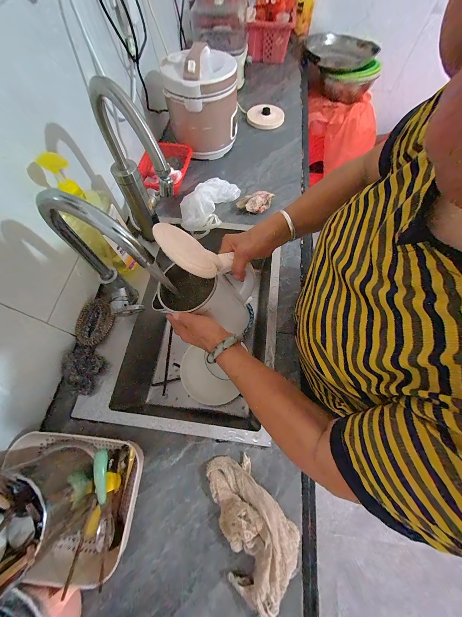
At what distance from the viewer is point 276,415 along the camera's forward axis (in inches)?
10.68

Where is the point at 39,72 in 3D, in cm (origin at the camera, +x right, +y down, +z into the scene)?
(-38.0, -46.8, 43.0)

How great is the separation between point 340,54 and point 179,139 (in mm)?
1024

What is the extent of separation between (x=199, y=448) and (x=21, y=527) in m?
0.261

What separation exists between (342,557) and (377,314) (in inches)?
54.49

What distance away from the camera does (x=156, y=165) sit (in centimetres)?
38.2

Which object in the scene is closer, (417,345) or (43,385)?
(417,345)

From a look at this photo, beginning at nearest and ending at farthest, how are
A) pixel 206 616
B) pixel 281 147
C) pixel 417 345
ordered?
pixel 417 345 < pixel 206 616 < pixel 281 147

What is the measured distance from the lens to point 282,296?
0.573m

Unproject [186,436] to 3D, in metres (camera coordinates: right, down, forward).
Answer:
(-0.092, 0.266, 0.450)

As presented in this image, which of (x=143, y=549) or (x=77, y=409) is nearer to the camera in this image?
(x=143, y=549)

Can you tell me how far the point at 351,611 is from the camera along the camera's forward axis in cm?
87.4

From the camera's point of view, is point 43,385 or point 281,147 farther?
point 281,147

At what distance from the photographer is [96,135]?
624 mm

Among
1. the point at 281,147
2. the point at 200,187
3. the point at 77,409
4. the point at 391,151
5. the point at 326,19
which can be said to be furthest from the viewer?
the point at 326,19

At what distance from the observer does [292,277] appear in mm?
592

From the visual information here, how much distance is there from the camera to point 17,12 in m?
0.332

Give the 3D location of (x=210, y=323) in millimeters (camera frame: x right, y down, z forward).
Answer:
(-33, 24, 349)

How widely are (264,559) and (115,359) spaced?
465mm

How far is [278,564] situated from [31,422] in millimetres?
501

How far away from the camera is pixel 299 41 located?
39.71 inches

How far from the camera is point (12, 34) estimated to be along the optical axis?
34.6 centimetres

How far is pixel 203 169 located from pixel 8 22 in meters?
0.523
